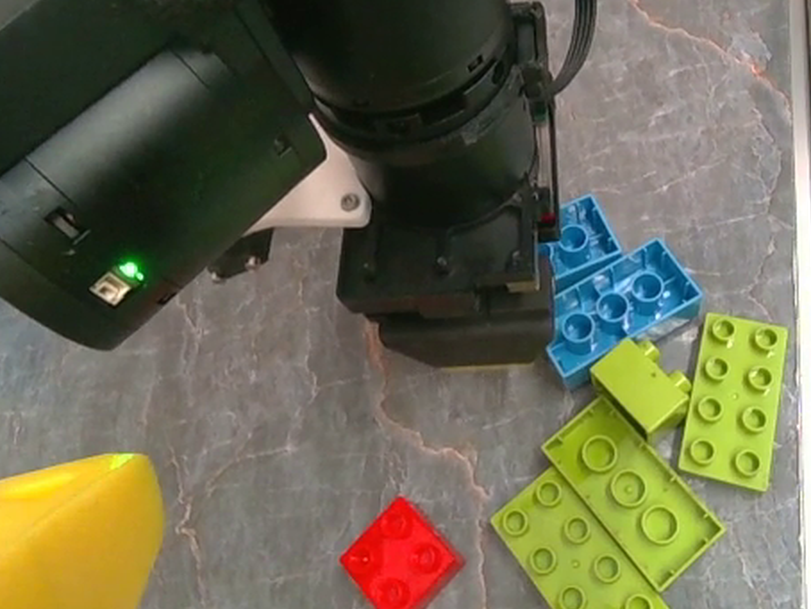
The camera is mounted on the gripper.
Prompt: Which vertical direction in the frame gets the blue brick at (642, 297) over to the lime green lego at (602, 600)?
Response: down

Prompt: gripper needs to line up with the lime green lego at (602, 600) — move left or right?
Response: right

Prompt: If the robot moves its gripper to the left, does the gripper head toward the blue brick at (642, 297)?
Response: No

